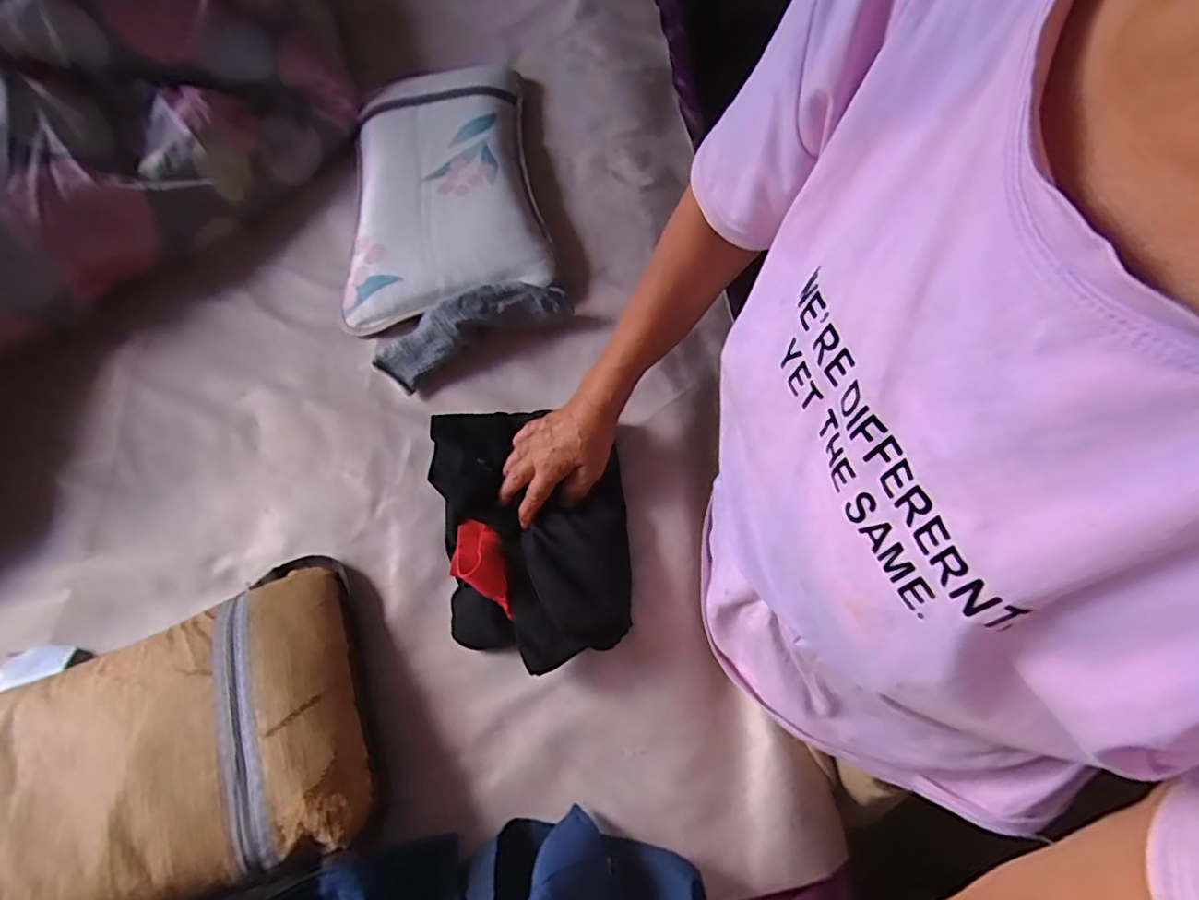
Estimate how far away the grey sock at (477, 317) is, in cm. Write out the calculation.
Endpoints: (381, 370), (557, 286)
True span ≈ 21.8 cm
Apparent span = sqrt((557 - 381)^2 + (370 - 286)^2) = 195 px
Focal length ≈ 580 px
Depth = focal length * true span / apparent span = 580 * 21.8 / 195 = 64.8 cm
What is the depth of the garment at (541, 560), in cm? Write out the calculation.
Endpoints: (535, 411), (535, 675)
True span ≈ 24.2 cm
Apparent span = 675 - 411 = 264 px
Depth = focal length * true span / apparent span = 580 * 24.2 / 264 = 53.2 cm
